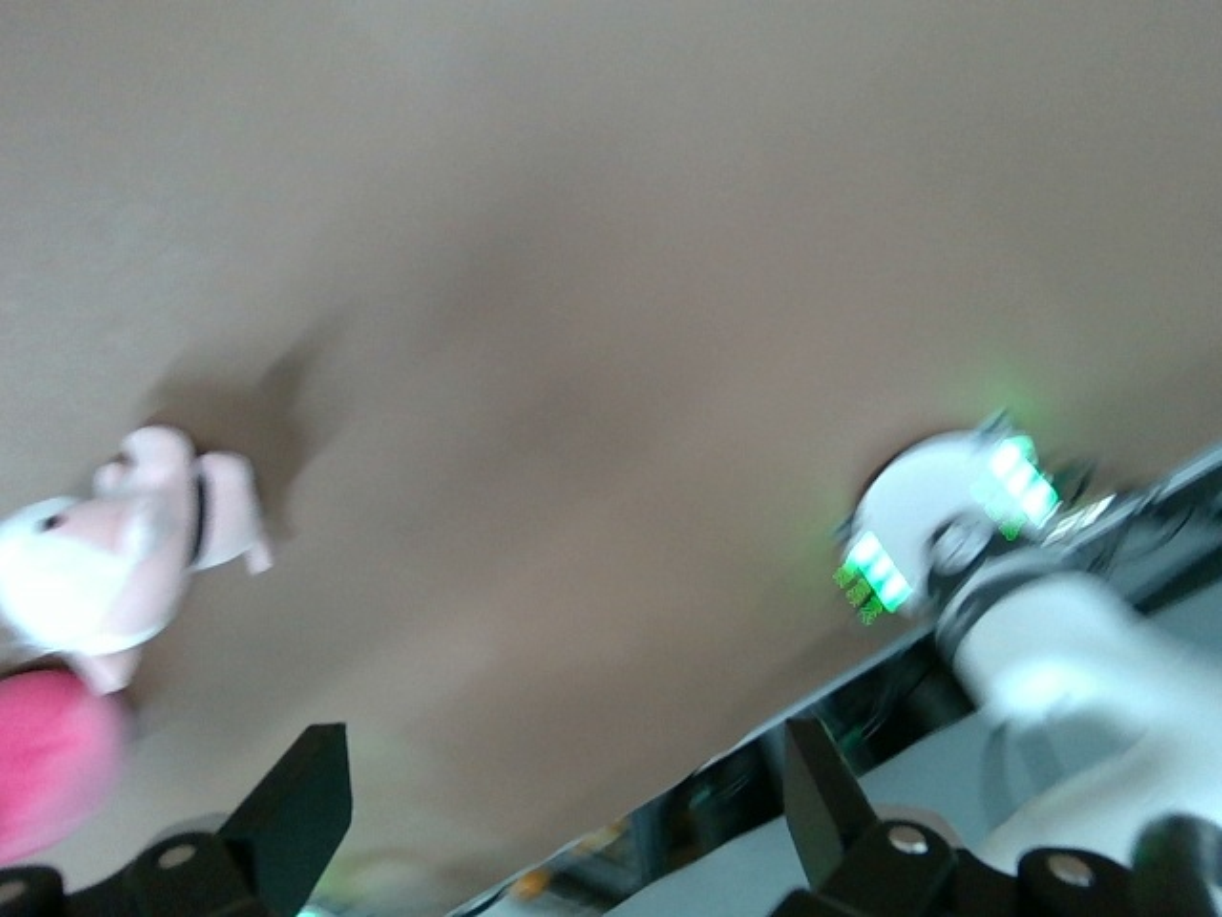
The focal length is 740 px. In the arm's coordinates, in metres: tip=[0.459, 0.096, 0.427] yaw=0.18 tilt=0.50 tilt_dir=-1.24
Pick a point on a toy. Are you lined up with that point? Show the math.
Toy: at (96, 572)
Where the gripper would land: (539, 199)
Error right in the picture ≈ -0.294 m
Error up in the picture ≈ -0.175 m
Picture right, in the arm's axes = (cos(yaw), sin(yaw)) = (cos(0.18), sin(0.18)) = (0.984, 0.179)
Picture up, in the arm's axes = (-sin(yaw), cos(yaw)) = (-0.179, 0.984)
Move = error right * picture right + error up * picture up = -0.294 * (0.984, 0.179) + (-0.175) * (-0.179, 0.984) = (-0.258, -0.225) m
Goal = tip + move = (0.459, 0.096) + (-0.258, -0.225) = (0.201, -0.129) m
Distance to move = sqrt((-0.258)^2 + (-0.225)^2) = 0.342 m
Lined up (within 0.02 m)? 0.342 >= 0.02, so no
